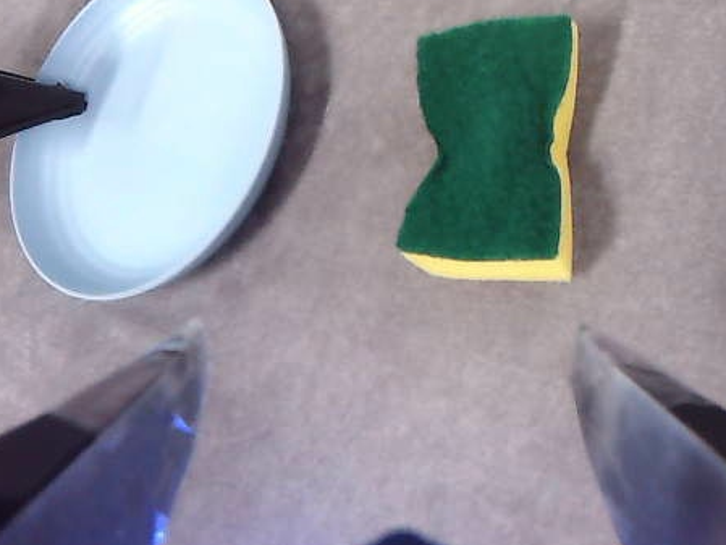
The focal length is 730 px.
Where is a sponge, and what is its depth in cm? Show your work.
Location: (487, 215)
Edge pixels: (484, 279), (491, 20)
Size in the image = √((491 - 484)² + (279 - 20)²) = 259 px
Real size ≈ 10.6 cm
Depth = focal length × real size / size in the image = 730 × 10.6 / 259 = 29.9 cm
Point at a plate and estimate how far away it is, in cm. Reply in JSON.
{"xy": [128, 190], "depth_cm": 41.5}
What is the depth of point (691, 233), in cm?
27.0
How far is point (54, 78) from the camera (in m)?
0.439
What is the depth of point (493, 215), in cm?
27.5
